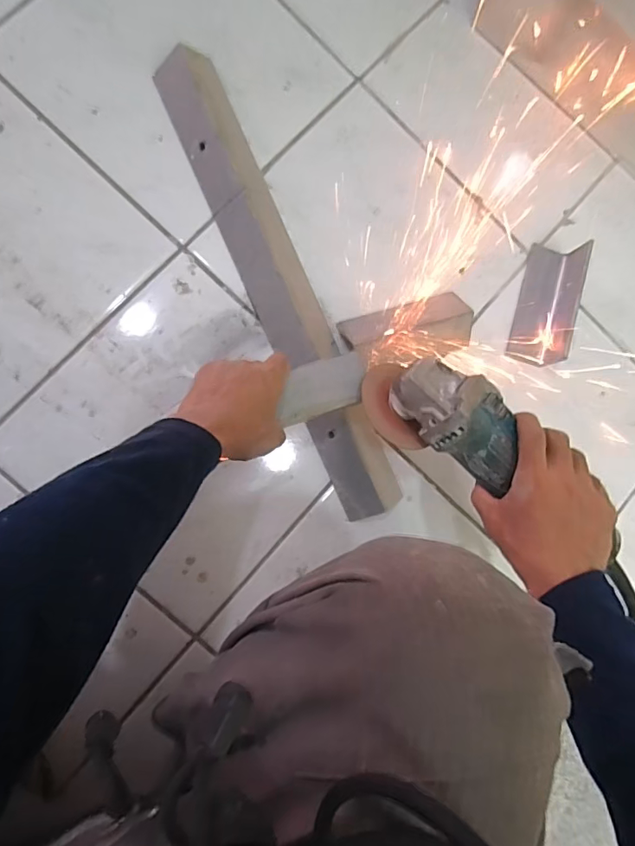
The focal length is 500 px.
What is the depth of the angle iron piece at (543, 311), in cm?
60.6
